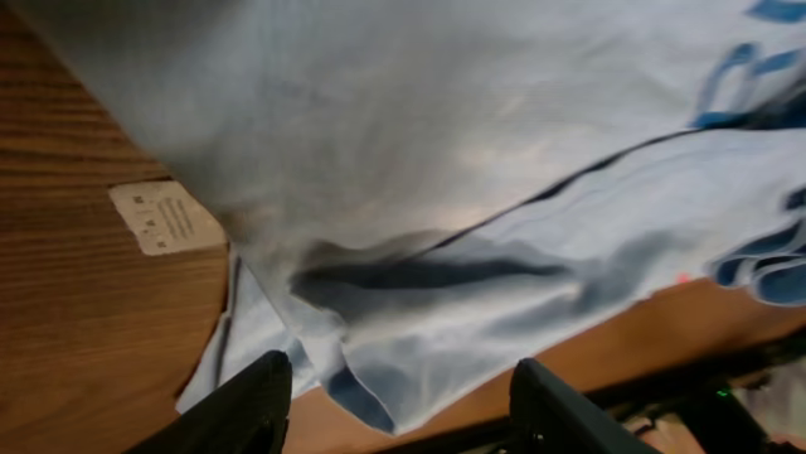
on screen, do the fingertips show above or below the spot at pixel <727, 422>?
In the photo, the fingertips are above the spot at pixel <727, 422>.
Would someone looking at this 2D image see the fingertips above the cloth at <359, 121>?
No.
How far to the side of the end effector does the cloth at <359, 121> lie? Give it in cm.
Roughly 1.1 cm left for the cloth at <359, 121>.
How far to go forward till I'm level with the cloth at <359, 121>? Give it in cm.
3.9 cm ahead.
